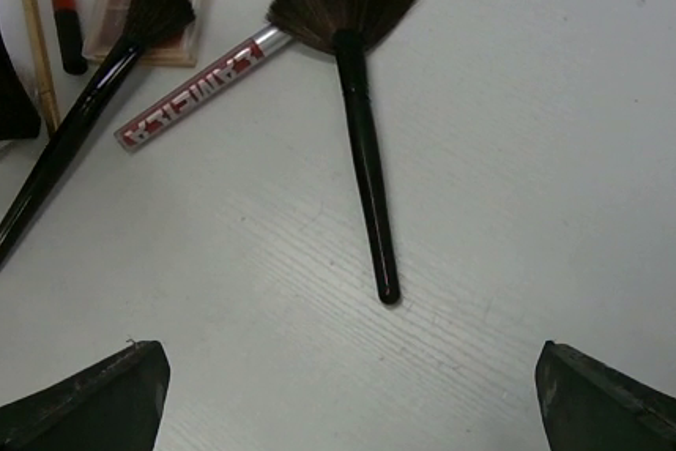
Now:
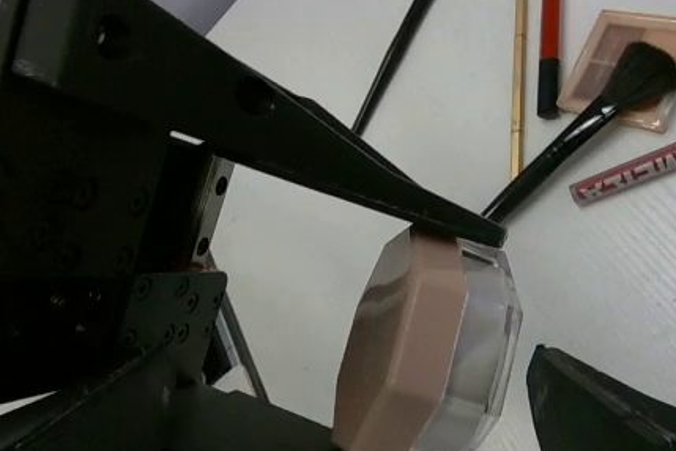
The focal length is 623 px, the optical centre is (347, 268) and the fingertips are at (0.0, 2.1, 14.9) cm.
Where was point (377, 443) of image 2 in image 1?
out of view
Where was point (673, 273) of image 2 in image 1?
[235, 194]
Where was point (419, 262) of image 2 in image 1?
out of view
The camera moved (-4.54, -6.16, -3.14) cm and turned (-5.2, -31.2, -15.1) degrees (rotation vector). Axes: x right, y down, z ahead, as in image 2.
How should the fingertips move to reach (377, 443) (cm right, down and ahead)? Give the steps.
In image 1: out of view, so can't triangulate
Depth by eye ~ 15.5 cm
Right of the camera = (x - centre x) * depth / focal length = (377 - 347) * 15.5 / 623 = 0.7 cm
Down from the camera = (y - centre y) * depth / focal length = (443 - 268) * 15.5 / 623 = 4.4 cm
From the fingertips = (right, down, depth) - fingertips = (0.7, 4.4, 15.5) - (0.0, 2.1, 14.9) = (0.7, 2.3, 0.6) cm
Between the fingers? no
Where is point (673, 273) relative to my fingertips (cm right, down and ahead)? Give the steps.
In image 1: (235, 194)
Lens distortion: small
Corrected for the turn = (235, 194) rotated by (5.2, 31.2, 15.1) degrees = (618, 147)
Disparity in y = 147 - 273 = -126 px
Pixels from centre = 147 - 268 = -121 px
Depth = (focal length * move down - pixels from centre * move ahead) / disparity = (623 * (-6.16) - (-121) * (-3.14)) / (-126) = (-3837.68 - 379.94) / (-126) = -4217.62 / (-126) = 33.5 cm
Right of the camera ~ 17.7 cm
Down from the camera ~ 0.3 cm
From the fingertips = (right, down, depth) - fingertips = (17.7, 0.3, 33.5) - (0.0, 2.1, 14.9) = (17.7, -1.8, 18.6) cm
Between the fingers? no
